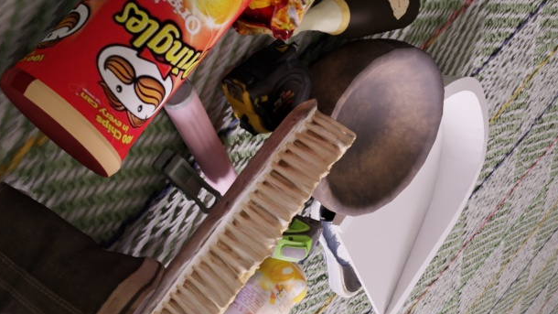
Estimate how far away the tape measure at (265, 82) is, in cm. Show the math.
Edge pixels: (232, 112), (304, 64)
Physical size ≈ 7.0 cm
Size in the image = √((304 - 232)² + (112 - 64)²) = 87 px
Focal length ≈ 840 px
Distance from the camera = focal length × physical size / size in the image = 840 × 7.0 / 87 = 67.6 cm
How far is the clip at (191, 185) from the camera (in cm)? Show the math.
Edge pixels: (161, 153), (214, 205)
Physical size ≈ 6.0 cm
Size in the image = √((214 - 161)² + (205 - 153)²) = 74 px
Distance from the camera = focal length × physical size / size in the image = 840 × 6.0 / 74 = 68.1 cm
